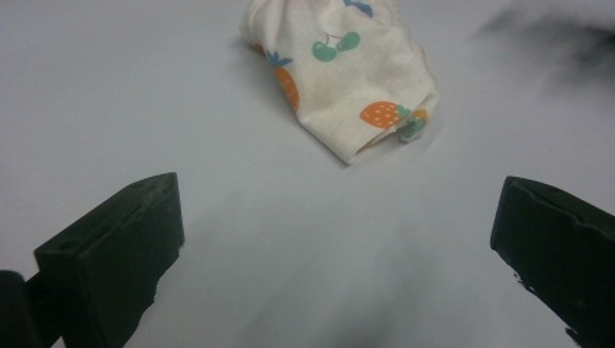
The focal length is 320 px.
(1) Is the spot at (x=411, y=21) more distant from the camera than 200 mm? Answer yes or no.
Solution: yes
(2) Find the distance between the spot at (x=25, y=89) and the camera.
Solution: roughly 205 mm
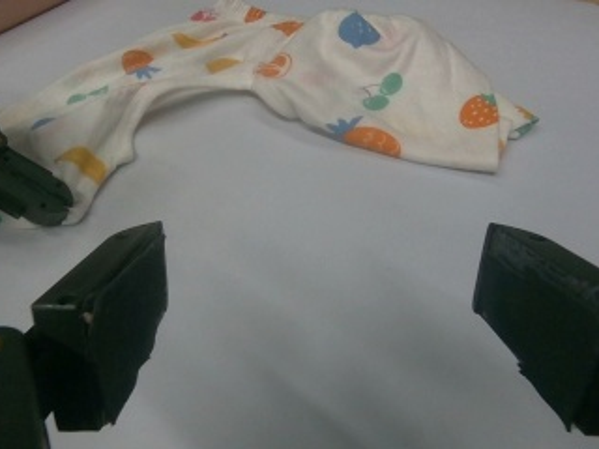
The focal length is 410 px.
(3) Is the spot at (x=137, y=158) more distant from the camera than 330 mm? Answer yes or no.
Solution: no
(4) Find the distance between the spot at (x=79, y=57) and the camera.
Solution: roughly 334 mm
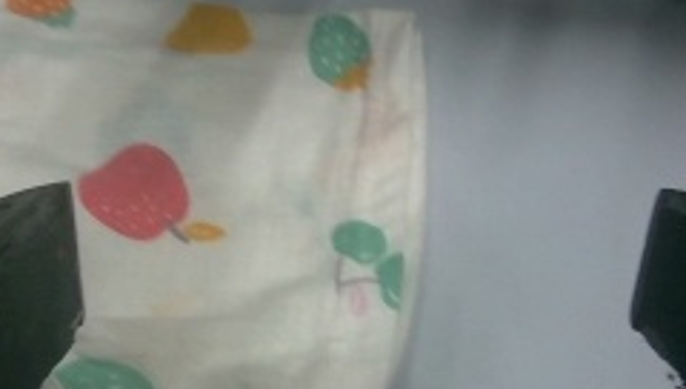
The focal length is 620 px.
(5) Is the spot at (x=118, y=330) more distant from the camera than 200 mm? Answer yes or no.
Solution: no
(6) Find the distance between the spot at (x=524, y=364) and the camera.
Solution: roughly 166 mm
